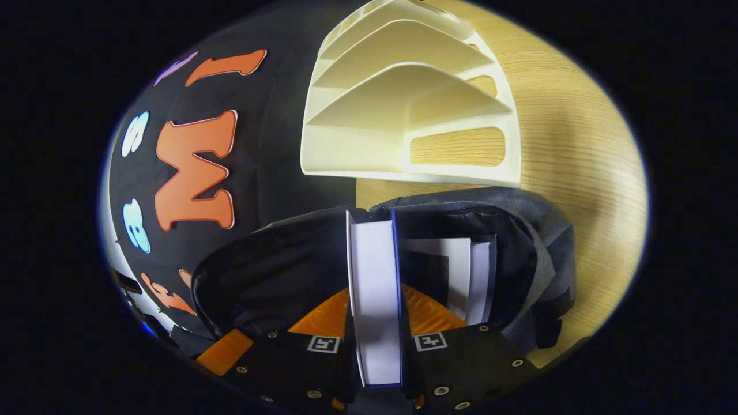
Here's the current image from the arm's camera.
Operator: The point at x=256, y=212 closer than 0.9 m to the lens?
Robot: Yes
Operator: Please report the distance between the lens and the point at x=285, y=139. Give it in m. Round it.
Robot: The camera is 0.45 m from the point at x=285, y=139.
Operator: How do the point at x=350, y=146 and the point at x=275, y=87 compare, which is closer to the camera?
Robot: The point at x=350, y=146 is closer to the camera.
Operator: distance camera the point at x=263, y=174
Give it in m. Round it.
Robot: Roughly 0.45 m.
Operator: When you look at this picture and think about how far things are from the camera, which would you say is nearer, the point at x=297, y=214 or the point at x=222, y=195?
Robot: Going with the point at x=222, y=195.
